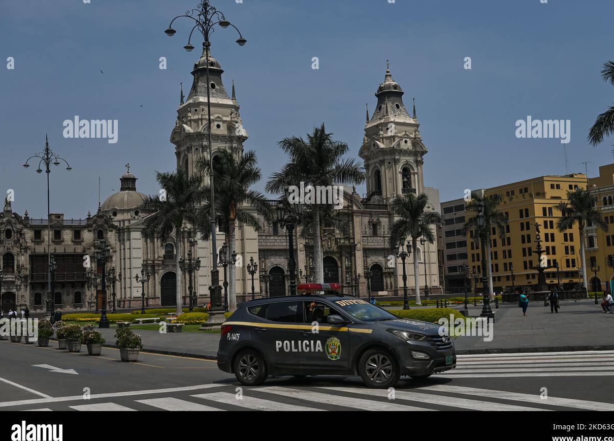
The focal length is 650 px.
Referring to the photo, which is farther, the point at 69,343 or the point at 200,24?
the point at 200,24

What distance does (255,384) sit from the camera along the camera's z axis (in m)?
12.4

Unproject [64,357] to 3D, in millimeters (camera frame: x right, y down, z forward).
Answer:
(-8186, 4615, 22185)

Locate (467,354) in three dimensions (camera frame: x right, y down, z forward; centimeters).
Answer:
(431, 360, 1748)

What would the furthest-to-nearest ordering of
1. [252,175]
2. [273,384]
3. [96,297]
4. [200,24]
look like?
[96,297], [252,175], [200,24], [273,384]

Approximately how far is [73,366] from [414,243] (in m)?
48.2

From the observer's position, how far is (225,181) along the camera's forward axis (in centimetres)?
4404

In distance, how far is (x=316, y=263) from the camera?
4125 centimetres

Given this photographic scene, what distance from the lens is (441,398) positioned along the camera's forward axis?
9939 mm

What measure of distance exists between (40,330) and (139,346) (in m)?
10.6

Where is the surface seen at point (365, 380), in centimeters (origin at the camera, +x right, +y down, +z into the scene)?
(102, 276, 1129)

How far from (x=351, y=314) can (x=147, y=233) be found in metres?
43.1

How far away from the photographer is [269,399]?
34.5ft

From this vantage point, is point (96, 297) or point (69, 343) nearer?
point (69, 343)

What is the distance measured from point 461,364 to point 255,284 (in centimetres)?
6210

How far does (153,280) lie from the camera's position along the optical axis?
75.9 metres

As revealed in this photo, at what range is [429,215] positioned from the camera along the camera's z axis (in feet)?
218

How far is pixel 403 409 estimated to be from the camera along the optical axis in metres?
9.03

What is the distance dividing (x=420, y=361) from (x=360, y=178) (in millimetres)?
31320

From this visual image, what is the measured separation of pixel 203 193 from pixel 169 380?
113 feet

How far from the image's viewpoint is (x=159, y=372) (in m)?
15.8
